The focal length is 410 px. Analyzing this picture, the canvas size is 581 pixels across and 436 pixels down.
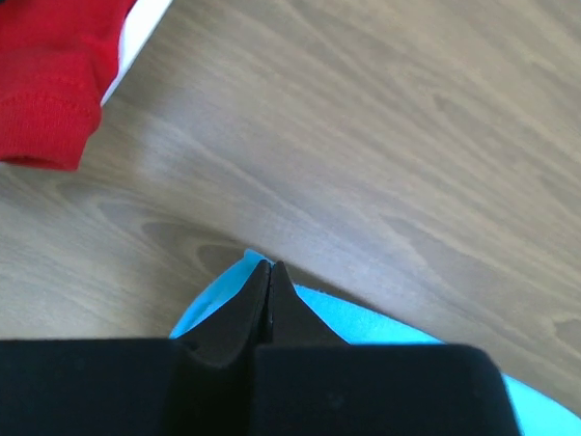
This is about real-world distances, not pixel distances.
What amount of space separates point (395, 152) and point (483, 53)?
10.3cm

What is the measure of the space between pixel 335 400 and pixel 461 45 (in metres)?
0.32

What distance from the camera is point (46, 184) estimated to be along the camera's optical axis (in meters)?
0.23

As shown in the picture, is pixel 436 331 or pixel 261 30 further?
pixel 436 331

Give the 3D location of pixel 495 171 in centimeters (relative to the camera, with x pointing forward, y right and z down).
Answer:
(31.0, 15.7, -3.5)

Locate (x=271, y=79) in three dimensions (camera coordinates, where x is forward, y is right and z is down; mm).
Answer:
(256, -12, -87)

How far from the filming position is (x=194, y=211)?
0.818 ft

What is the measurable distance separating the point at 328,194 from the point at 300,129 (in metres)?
0.05

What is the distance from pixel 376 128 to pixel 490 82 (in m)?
0.10

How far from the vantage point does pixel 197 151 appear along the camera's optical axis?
9.73 inches

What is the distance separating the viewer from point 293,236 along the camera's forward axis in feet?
0.88

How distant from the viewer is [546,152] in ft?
1.06

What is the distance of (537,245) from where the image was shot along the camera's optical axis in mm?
328

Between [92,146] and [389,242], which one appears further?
[389,242]

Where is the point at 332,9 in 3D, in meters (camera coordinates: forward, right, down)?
(0.264, 0.027, -0.135)

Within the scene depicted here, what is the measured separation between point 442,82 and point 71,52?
0.24m

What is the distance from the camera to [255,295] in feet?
0.35

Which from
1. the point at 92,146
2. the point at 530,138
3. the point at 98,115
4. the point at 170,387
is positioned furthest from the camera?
the point at 530,138

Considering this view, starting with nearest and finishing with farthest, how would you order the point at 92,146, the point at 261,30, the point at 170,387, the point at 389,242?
the point at 170,387, the point at 92,146, the point at 261,30, the point at 389,242

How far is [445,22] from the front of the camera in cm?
28.8

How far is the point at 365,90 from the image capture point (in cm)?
27.5

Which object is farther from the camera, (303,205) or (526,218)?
(526,218)

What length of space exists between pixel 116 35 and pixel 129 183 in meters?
0.11
